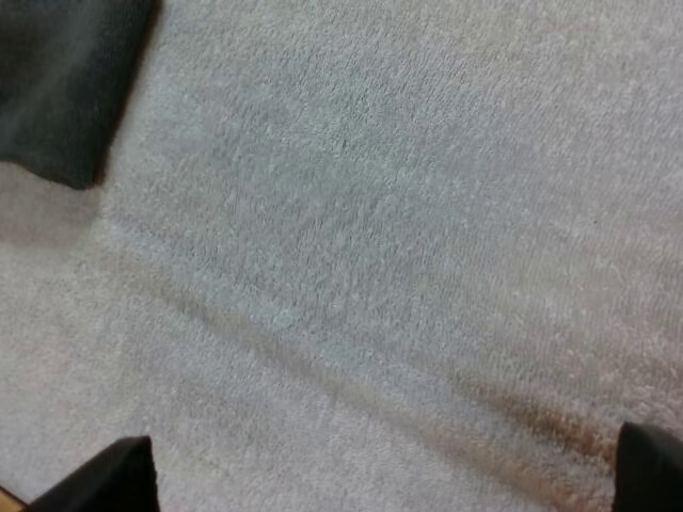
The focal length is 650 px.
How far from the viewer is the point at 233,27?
407 millimetres

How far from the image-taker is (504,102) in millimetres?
333

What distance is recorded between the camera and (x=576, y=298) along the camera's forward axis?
30.4 cm

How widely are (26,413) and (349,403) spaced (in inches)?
8.73

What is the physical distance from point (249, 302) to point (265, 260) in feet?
0.083

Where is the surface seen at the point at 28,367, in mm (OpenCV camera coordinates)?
(-207, 66, 423)

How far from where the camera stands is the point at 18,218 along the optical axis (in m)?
0.447

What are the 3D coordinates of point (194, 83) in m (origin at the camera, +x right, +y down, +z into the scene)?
(-0.097, -0.114, 0.411)

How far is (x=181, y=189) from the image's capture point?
40.1 cm

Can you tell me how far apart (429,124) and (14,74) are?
293mm

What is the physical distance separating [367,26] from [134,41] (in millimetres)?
162

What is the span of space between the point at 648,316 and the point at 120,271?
0.985 feet

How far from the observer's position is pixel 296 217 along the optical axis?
1.207 feet

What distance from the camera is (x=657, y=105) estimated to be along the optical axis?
30.5 cm

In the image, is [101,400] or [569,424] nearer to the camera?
[569,424]

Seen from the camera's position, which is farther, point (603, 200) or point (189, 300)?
point (189, 300)

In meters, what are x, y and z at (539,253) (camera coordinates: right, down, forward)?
(0.092, -0.006, 0.314)

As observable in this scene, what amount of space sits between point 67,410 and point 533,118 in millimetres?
321

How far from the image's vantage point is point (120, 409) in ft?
1.284

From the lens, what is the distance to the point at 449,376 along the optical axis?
1.051 ft

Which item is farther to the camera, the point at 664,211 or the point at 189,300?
the point at 189,300
